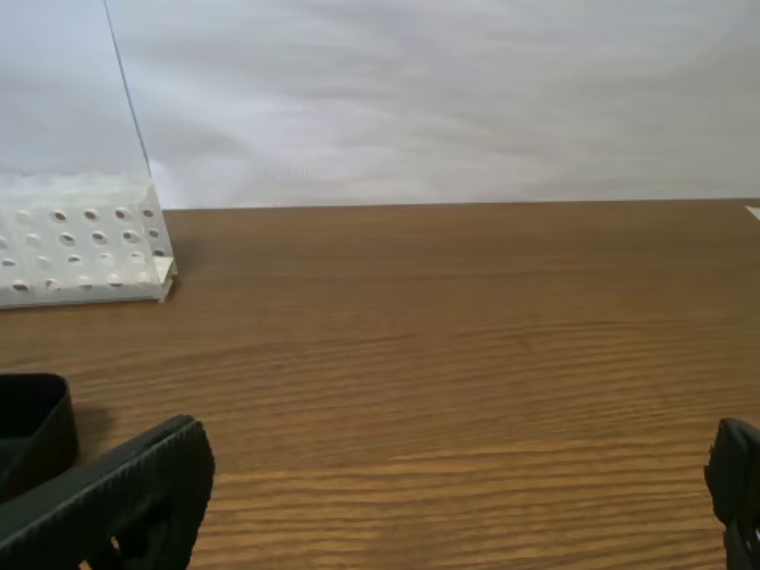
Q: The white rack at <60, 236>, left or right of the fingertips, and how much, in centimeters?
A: 30.9 cm left
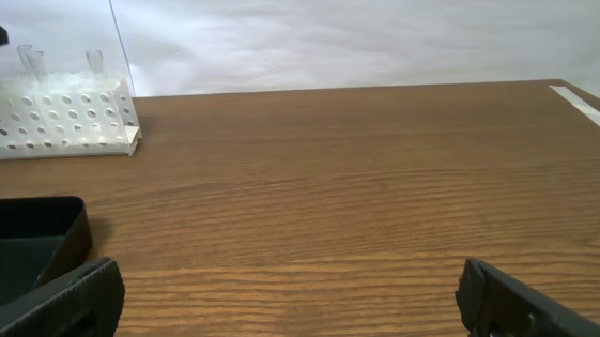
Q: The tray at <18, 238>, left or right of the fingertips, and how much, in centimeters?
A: 26.0 cm left
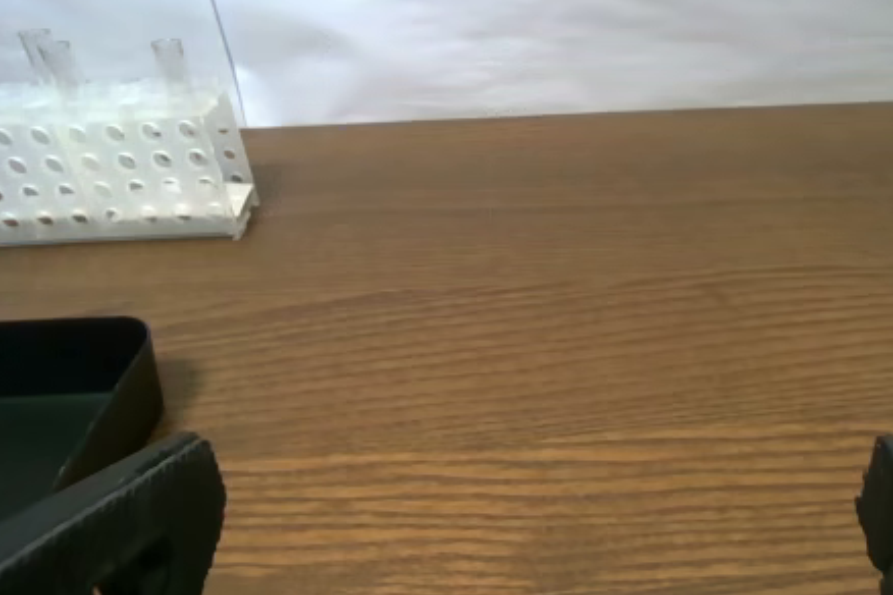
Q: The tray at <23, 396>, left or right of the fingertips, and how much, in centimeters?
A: 26.0 cm left
